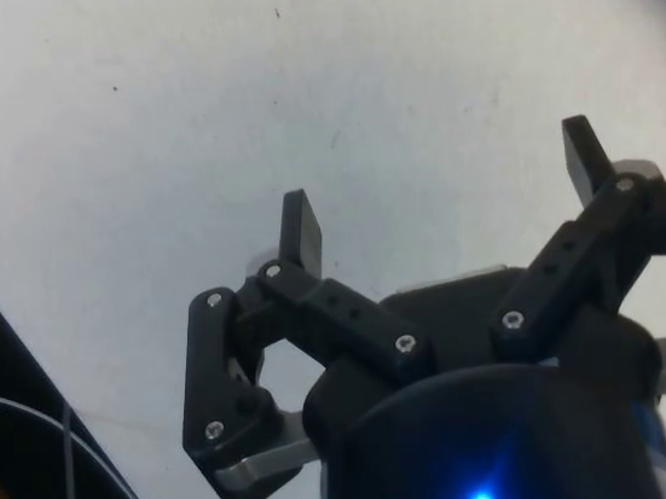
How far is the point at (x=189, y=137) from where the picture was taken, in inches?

18.5 inches

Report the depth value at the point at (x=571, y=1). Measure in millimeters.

391 millimeters

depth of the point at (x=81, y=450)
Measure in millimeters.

714 millimeters

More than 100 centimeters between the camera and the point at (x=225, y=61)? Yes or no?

no

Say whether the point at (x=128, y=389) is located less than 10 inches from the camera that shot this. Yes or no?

no

